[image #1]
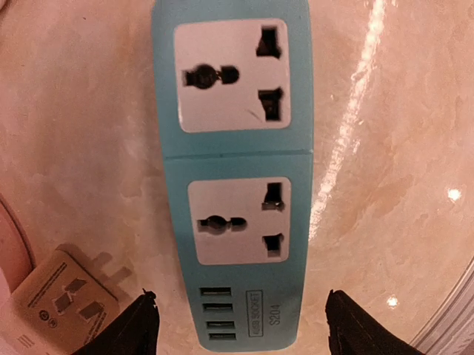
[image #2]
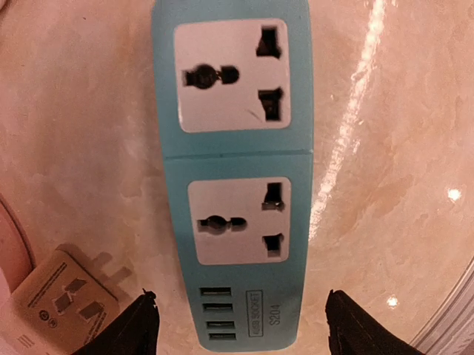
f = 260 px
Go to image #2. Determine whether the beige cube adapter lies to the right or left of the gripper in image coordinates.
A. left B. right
A. left
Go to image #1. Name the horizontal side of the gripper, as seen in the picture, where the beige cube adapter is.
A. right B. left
B. left
